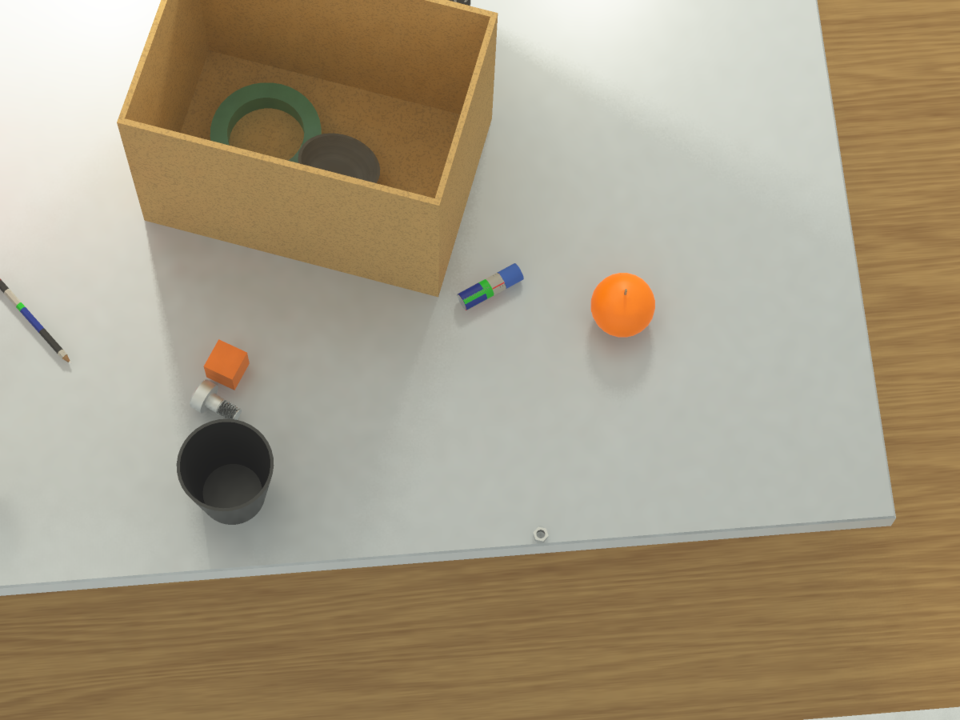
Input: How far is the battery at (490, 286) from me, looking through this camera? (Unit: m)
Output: 2.30 m
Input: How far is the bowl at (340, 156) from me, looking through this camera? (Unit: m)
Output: 2.34 m
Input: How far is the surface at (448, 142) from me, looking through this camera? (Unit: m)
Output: 2.37 m
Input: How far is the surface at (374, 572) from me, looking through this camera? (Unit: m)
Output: 2.86 m
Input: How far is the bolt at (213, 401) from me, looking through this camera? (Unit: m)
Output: 2.25 m
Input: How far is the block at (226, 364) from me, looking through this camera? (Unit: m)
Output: 2.25 m
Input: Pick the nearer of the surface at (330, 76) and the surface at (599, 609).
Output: the surface at (330, 76)
